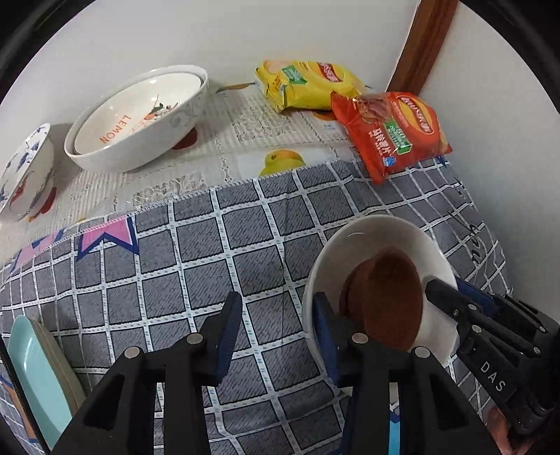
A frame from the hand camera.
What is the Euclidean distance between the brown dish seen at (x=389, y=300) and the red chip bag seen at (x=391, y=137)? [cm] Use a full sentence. The distance from the brown dish seen at (x=389, y=300) to the red chip bag seen at (x=391, y=137) is 17.7 cm.
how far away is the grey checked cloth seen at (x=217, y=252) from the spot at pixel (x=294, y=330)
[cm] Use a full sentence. The distance from the spot at pixel (x=294, y=330) to the grey checked cloth seen at (x=217, y=252) is 8.8 cm.
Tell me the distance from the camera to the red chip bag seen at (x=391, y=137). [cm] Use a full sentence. The estimated depth of the red chip bag seen at (x=391, y=137) from the camera is 19.0 cm.
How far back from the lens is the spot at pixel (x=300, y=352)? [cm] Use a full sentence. The camera is separated from the spot at pixel (x=300, y=352) by 14.7 cm.
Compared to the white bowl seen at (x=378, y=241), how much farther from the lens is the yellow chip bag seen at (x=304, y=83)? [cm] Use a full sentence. From the viewpoint, the yellow chip bag seen at (x=304, y=83) is farther than the white bowl seen at (x=378, y=241) by approximately 8.1 cm.
